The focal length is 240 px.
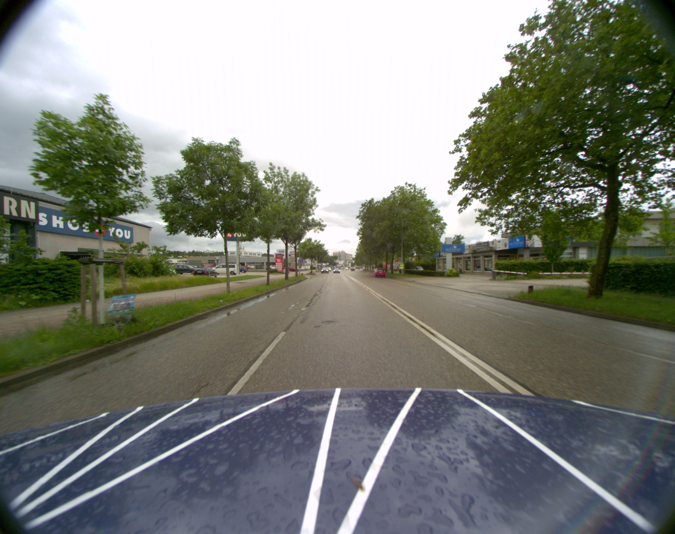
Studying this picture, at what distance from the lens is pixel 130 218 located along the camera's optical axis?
18.2ft

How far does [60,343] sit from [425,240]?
36.0 m

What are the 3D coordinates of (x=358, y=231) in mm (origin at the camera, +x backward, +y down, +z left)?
(-40647, -6482, -3342)

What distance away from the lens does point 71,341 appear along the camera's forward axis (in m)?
4.61

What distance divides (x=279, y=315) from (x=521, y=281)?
72.8 ft

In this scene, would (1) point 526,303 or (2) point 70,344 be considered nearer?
(2) point 70,344

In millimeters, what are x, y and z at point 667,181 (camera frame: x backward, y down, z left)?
(-9701, -3610, -13435)

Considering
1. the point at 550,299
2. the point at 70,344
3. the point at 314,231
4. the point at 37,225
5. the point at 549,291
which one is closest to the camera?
the point at 70,344

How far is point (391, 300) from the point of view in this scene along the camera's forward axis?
1144 cm

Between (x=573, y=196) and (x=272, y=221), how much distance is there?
17919 millimetres

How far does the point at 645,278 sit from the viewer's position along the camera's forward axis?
11387 mm

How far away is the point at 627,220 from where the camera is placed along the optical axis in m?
11.5

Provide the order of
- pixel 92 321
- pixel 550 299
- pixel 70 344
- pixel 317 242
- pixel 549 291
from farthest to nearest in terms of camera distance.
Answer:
pixel 317 242 → pixel 549 291 → pixel 550 299 → pixel 92 321 → pixel 70 344

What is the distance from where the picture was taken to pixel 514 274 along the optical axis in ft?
78.3

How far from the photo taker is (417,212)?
3487 cm

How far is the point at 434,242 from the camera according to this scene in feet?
116

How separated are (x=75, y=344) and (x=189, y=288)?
14770mm

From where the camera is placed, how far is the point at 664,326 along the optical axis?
649 cm

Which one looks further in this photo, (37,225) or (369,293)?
(37,225)

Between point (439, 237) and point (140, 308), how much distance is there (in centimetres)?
3633

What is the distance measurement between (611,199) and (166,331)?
1616 centimetres

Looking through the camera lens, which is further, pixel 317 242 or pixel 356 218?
pixel 317 242

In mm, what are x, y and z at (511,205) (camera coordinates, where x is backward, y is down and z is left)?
(-12221, -3324, -8877)
